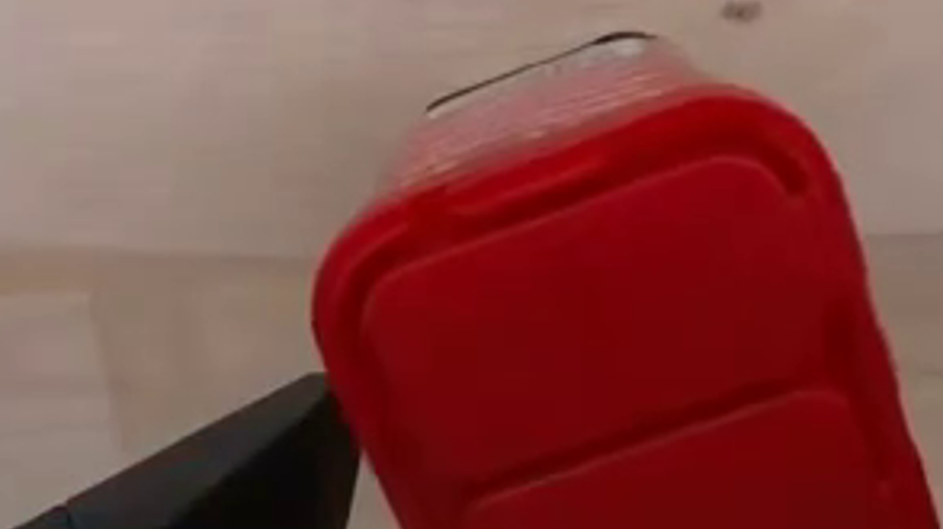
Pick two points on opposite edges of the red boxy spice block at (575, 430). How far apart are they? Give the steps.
Actual size ≈ 4.4 cm
Endpoints: (390, 493), (876, 330)
Size in the image = √((876 - 390)² + (493 - 330)²) = 513 px
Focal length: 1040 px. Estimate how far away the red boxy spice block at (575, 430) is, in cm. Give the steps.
Distance = focal length × actual size / size in the image = 1040 × 4.4 / 513 = 8.9 cm
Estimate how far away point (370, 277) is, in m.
0.085
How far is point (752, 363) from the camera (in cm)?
8.8
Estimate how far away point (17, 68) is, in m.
0.160
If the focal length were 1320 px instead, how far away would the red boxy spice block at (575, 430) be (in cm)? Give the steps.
Distance = focal length × actual size / size in the image = 1320 × 4.4 / 513 = 11.3 cm
